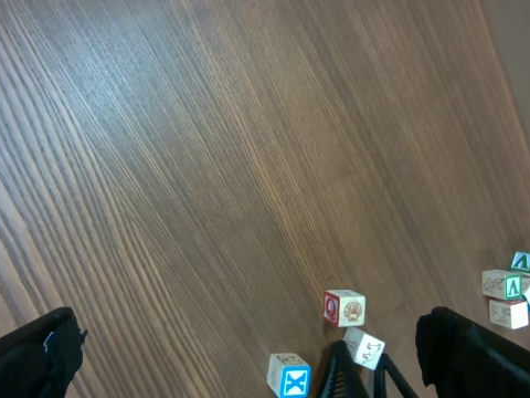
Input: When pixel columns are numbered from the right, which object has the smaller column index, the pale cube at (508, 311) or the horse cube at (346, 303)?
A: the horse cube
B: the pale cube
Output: B
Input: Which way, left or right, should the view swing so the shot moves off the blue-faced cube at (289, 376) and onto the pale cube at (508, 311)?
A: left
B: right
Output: B
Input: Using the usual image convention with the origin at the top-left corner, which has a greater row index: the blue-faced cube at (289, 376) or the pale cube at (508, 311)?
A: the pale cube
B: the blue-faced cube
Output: B
